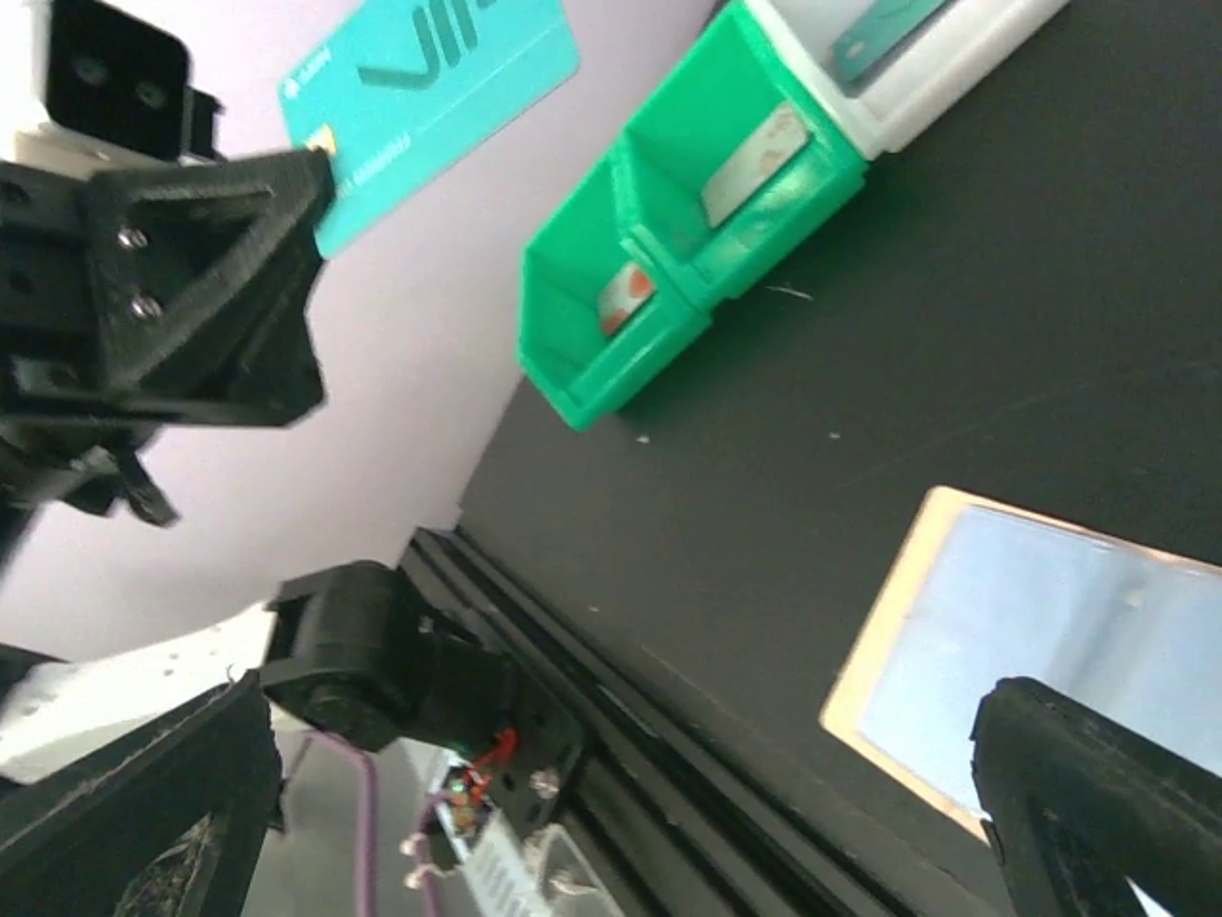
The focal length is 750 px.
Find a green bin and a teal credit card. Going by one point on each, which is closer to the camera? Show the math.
Green bin: pixel (732, 81), depth ≈ 50.9 cm
Teal credit card: pixel (417, 81), depth ≈ 17.2 cm
Depths: 17.2 < 50.9
Closer to the camera: teal credit card
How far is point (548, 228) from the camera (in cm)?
57.7
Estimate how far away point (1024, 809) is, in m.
0.08
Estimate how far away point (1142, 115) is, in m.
0.30
